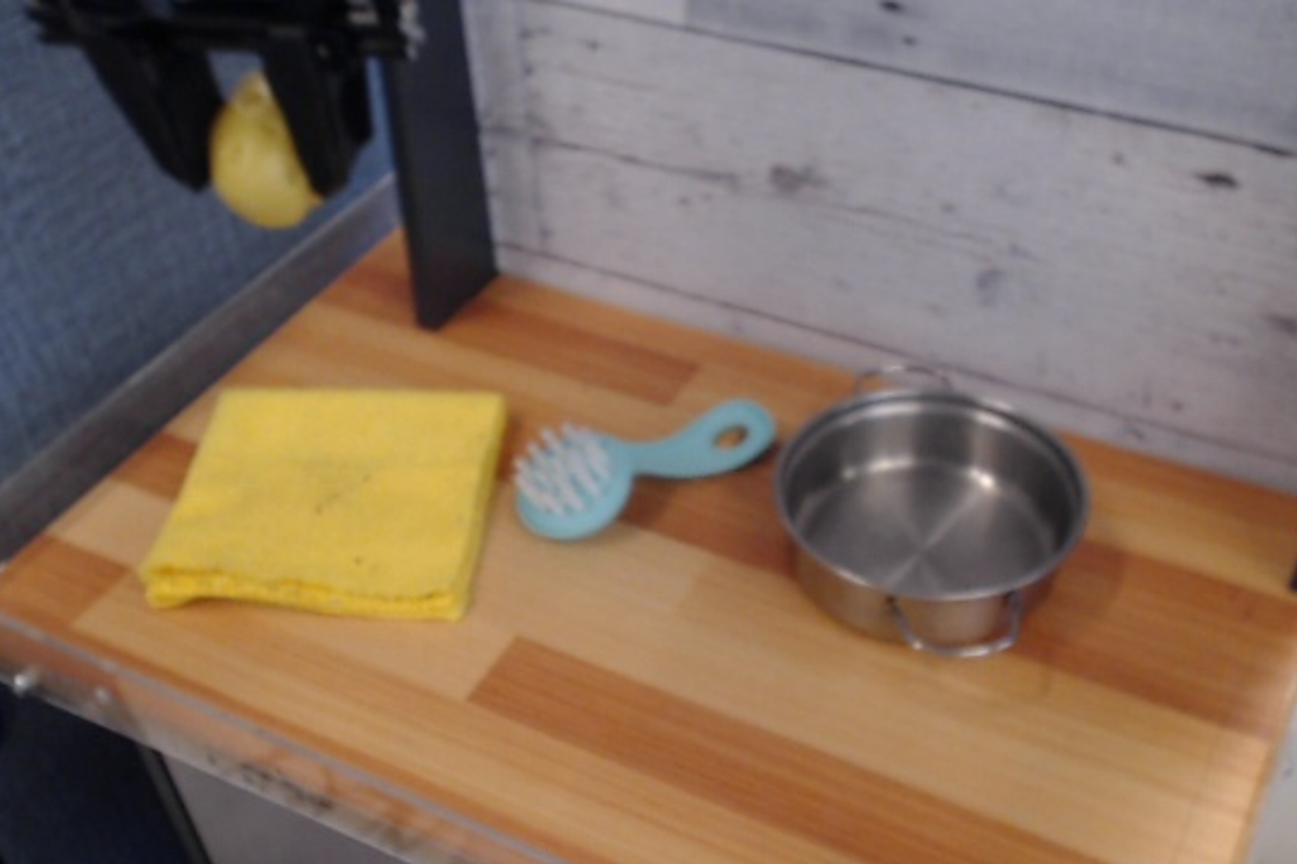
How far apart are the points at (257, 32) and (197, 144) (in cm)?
4.7
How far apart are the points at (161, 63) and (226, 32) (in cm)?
2.5
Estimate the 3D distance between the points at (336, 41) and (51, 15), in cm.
7.7
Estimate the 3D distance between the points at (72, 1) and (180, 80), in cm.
3.0
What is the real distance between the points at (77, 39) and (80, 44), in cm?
0.1
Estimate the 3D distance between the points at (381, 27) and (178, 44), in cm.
5.7
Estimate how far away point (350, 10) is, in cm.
35.2
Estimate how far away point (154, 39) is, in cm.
36.5
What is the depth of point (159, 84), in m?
0.37
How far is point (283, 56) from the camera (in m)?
0.35
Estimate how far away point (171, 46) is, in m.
0.37
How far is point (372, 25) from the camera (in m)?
0.35
